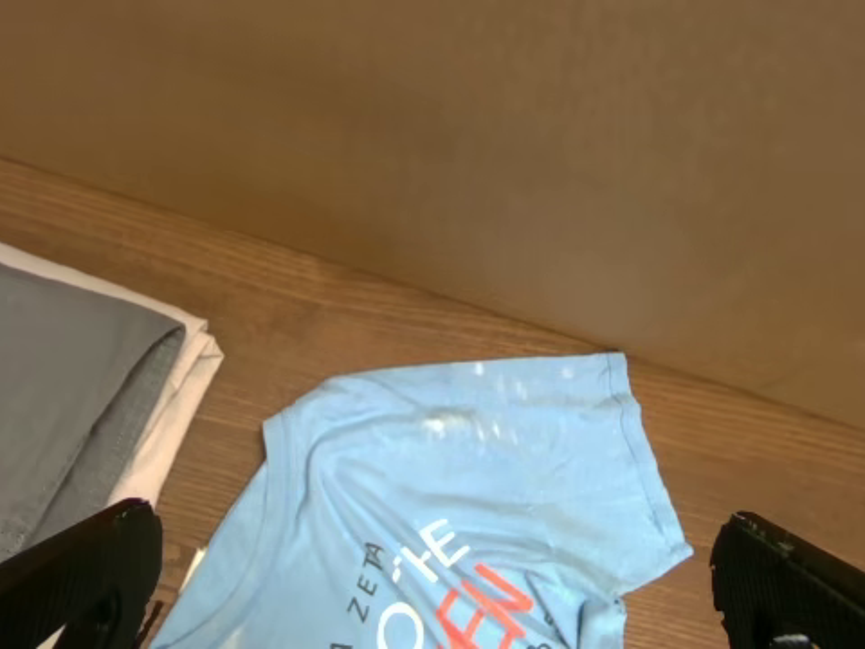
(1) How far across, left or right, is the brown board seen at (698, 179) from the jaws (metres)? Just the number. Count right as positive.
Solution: +0.151
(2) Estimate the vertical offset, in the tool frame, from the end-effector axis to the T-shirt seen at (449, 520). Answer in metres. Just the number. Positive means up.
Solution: -0.254
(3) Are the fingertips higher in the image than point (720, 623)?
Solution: yes
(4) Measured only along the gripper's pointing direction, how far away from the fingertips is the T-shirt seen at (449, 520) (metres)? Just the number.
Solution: 0.262
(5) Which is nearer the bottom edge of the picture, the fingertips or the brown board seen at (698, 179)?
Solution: the fingertips
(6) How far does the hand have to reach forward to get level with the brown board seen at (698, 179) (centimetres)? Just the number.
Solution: 27.8
